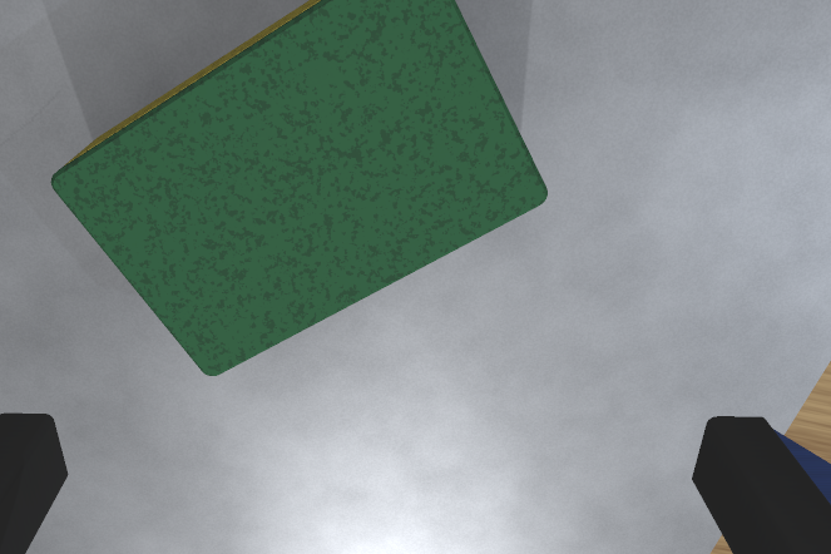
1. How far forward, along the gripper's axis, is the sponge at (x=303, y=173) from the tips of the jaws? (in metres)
0.103 m
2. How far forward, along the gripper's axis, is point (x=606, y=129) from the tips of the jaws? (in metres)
0.145 m
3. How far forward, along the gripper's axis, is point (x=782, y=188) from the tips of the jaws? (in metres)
0.146 m
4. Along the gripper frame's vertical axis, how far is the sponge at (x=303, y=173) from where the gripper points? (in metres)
up: 0.006 m
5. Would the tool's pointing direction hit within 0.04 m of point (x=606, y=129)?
no
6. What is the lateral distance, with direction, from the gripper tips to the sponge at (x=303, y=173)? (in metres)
left: 0.019 m
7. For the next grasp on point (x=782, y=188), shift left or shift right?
right
